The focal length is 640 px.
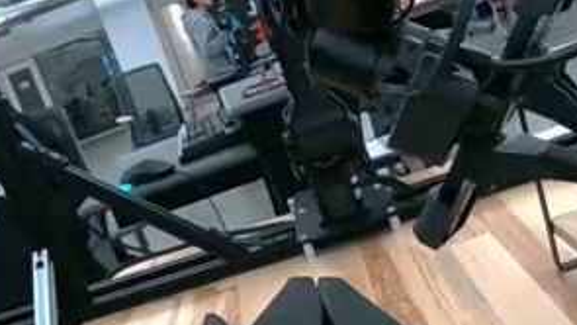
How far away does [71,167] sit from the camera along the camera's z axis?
0.78 m

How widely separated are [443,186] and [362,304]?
32.2 centimetres

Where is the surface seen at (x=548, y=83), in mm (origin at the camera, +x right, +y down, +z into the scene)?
(144, -43, 364)

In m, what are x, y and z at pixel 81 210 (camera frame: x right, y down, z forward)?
(-0.288, 0.067, 0.870)

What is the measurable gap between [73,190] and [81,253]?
9.3cm

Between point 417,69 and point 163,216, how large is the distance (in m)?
0.48

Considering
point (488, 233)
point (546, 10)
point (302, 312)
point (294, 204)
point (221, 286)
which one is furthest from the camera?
point (294, 204)

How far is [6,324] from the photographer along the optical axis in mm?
832

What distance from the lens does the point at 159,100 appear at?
4819 millimetres

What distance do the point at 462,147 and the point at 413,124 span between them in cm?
4.0

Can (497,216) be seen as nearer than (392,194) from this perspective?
Yes

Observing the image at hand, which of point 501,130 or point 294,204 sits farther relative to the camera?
point 294,204

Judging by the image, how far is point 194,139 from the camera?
1348 millimetres

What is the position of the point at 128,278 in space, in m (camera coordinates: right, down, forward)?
(-0.219, 0.159, 0.855)

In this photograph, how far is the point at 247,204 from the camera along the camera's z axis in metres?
1.22

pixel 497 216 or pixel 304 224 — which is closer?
pixel 497 216

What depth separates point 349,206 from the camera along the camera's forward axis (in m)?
0.79

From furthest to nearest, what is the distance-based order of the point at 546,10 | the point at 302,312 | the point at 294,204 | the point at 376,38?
the point at 294,204
the point at 376,38
the point at 546,10
the point at 302,312

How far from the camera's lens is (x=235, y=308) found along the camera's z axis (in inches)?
27.28

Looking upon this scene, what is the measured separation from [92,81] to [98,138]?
17.17 inches

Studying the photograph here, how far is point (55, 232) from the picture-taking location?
0.78m

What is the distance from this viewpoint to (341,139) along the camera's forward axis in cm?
75.0

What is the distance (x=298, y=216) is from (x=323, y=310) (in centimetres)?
74.6
